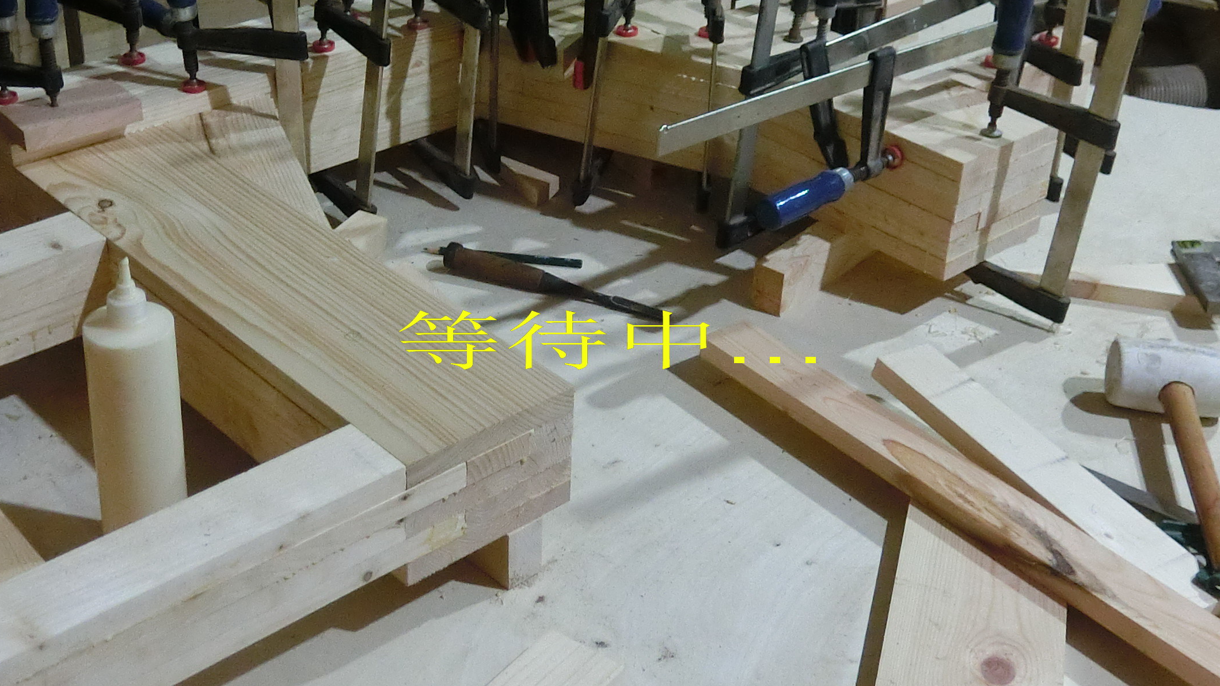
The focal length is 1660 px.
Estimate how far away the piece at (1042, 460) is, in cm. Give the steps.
Opposite edges: (890, 353), (1209, 608)
Physical size ≈ 34.7 cm
Size in pixels = √((1209 - 890)² + (608 - 353)²) = 408 px
Depth = focal length × physical size / size in pixels = 1660 × 34.7 / 408 = 141.2 cm
